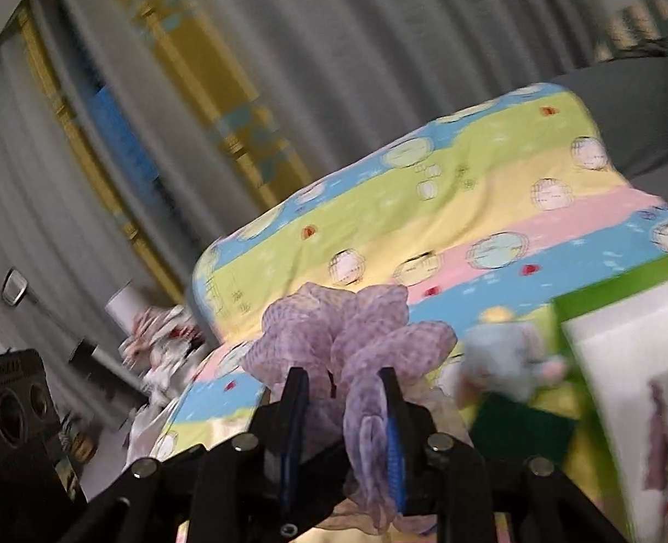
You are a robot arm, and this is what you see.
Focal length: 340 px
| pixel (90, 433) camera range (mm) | 1747 |
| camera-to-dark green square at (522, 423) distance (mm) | 217 |
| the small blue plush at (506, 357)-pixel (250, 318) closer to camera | small blue plush at (506, 357) |
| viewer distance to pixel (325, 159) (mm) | 1056 |
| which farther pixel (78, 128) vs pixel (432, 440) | pixel (78, 128) |
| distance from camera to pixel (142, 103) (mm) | 995 |
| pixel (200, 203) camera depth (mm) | 1149 |
